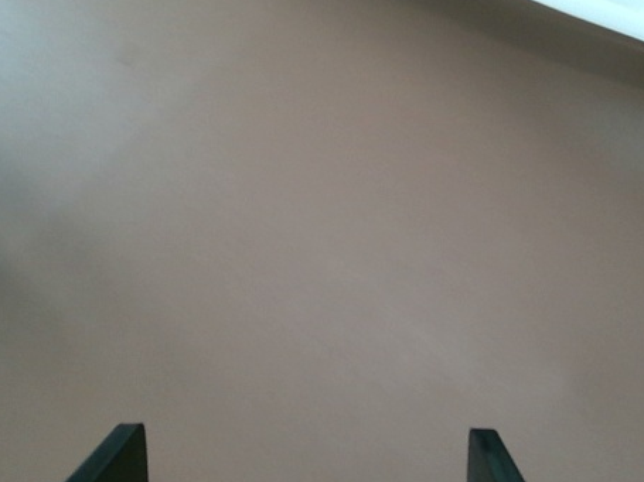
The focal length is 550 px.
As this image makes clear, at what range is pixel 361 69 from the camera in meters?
0.53

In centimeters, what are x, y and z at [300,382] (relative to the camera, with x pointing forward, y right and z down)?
(41.7, -1.6, 10.7)

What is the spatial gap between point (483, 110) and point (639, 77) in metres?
0.14

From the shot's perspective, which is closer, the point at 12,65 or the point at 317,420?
the point at 317,420

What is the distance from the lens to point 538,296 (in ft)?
1.33

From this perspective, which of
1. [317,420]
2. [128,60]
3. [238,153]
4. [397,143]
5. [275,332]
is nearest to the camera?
[317,420]

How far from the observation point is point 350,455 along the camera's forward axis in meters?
0.39

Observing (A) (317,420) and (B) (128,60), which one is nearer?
(A) (317,420)

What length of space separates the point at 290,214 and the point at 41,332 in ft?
0.78

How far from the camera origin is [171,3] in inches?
24.61

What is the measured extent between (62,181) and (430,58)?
0.38m

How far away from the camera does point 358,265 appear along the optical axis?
0.45 meters

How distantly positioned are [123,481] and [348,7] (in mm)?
531

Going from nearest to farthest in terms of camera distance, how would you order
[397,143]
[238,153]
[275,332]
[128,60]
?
[275,332], [397,143], [238,153], [128,60]

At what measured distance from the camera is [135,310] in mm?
472

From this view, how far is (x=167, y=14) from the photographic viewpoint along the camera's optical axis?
0.62 meters

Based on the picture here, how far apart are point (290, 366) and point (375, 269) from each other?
0.10m

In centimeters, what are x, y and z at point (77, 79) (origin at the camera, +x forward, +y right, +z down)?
(60.4, -26.5, -17.5)

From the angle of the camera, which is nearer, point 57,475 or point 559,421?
point 559,421

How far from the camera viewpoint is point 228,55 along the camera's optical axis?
1.882 feet

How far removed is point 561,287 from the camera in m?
0.41

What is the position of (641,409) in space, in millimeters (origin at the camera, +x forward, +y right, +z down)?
(361, 218, 115)

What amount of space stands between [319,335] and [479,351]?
0.401ft
